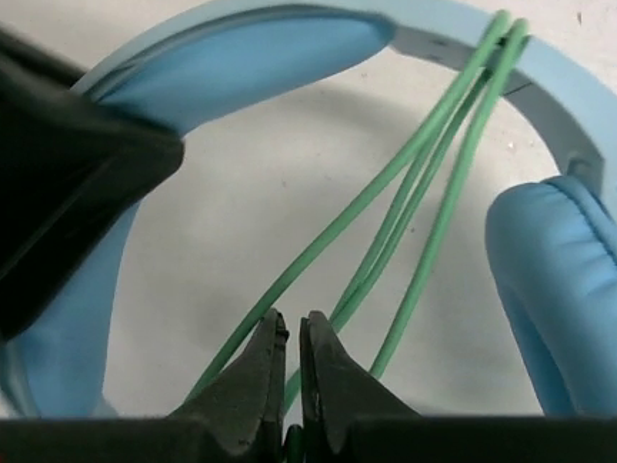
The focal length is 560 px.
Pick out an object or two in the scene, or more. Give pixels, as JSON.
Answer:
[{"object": "green cable", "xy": [407, 215]}]

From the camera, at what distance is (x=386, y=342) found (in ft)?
0.85

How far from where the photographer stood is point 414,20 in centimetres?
12.3

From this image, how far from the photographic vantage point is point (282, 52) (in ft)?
0.43

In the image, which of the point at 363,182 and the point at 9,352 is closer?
the point at 9,352

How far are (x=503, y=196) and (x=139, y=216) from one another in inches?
7.61

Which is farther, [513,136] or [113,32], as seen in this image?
[113,32]

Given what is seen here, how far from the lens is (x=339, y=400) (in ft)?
0.28

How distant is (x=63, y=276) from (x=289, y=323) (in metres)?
0.06

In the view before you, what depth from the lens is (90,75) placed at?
0.14 meters

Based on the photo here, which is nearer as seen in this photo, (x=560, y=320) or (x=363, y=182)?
(x=560, y=320)

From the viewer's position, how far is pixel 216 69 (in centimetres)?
13.5

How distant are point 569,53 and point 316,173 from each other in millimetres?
127

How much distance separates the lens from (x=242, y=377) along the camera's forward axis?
9.4 cm

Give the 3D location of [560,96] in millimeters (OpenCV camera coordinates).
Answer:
(55, -29, 123)

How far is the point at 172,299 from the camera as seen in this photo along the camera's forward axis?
0.27m

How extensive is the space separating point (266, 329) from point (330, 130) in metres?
0.16

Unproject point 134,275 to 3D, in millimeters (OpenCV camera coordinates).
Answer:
(-86, 22, 276)
